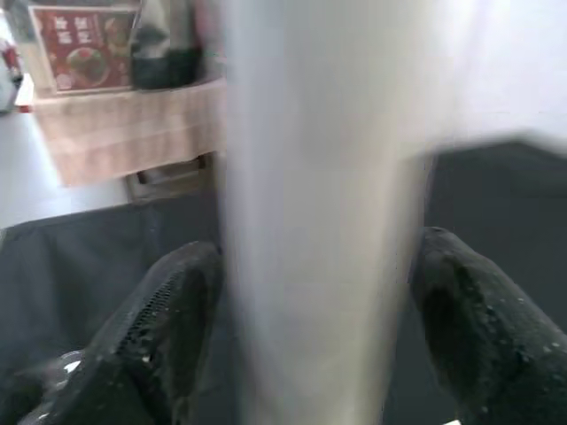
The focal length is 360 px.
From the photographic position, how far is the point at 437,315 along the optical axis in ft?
0.246

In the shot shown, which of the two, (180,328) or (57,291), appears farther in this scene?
(57,291)

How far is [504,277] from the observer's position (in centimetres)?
6.7

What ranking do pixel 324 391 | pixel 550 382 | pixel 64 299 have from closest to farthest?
pixel 550 382 → pixel 324 391 → pixel 64 299

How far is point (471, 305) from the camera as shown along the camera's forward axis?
0.067 meters

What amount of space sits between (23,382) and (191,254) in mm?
213

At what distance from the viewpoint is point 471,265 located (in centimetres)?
7.0

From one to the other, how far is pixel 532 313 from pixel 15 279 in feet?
1.181

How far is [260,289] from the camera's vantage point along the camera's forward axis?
64 mm

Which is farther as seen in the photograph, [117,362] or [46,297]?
[46,297]

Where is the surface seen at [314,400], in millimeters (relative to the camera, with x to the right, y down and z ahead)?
(7, 40, 75)

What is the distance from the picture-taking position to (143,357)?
0.197ft

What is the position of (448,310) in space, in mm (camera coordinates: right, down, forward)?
(34, 20, 72)

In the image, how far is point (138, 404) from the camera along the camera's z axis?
0.061 meters

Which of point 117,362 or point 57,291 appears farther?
point 57,291

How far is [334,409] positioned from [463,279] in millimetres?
38

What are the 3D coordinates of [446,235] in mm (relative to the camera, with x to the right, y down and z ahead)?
(38, 6, 83)

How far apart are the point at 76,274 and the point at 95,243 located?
0.042m

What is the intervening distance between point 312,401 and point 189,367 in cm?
2.7

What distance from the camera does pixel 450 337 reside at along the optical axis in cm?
7.2

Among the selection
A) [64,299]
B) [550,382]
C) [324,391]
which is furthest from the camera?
[64,299]

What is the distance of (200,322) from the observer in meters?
0.080
